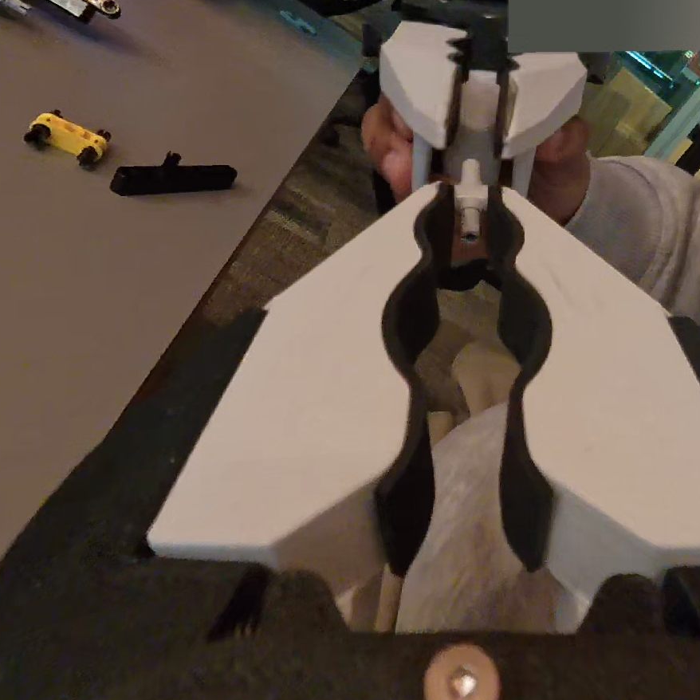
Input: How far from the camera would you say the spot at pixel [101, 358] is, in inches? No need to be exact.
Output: 7 in
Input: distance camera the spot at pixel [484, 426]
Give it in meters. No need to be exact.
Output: 0.25 m
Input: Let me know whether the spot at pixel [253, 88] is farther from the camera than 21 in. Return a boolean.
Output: False
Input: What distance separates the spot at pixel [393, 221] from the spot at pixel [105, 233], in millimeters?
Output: 140 mm
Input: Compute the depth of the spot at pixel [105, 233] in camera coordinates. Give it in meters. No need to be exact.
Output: 0.23 m
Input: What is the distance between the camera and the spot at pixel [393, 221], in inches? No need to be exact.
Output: 5 in
